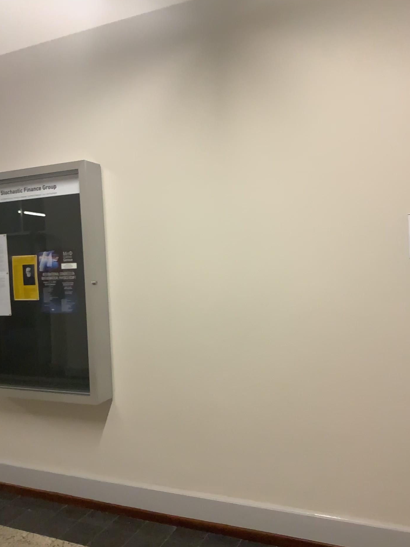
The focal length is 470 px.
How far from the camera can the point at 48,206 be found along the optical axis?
304 cm

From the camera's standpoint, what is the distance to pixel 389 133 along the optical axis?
7.48 ft

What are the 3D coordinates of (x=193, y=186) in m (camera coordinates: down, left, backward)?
(-0.51, 0.07, -2.72)

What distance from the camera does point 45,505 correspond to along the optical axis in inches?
121

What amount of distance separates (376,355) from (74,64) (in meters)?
2.53

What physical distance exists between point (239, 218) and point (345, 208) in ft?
1.87

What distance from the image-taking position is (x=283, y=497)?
259 centimetres

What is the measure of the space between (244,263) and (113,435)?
55.3 inches

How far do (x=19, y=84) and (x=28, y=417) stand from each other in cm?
231

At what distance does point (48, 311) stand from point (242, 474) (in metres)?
1.58

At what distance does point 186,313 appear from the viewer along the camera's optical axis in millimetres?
2771

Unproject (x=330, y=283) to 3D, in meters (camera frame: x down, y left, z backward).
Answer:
(0.05, -0.65, -2.43)

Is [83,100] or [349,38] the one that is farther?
[83,100]

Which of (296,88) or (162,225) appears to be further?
(162,225)

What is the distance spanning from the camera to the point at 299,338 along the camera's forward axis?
251 cm

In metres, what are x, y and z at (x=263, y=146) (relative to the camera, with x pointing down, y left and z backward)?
(-0.69, -0.32, -2.54)

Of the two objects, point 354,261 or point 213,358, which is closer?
point 354,261

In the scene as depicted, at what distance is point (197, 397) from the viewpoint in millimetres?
2770

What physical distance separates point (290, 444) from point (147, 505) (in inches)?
39.9

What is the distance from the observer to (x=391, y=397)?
7.66ft

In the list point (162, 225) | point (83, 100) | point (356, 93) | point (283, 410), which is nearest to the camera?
point (356, 93)

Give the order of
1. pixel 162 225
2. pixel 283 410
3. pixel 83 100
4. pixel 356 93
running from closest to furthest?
pixel 356 93, pixel 283 410, pixel 162 225, pixel 83 100

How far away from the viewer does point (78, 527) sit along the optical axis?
282 centimetres
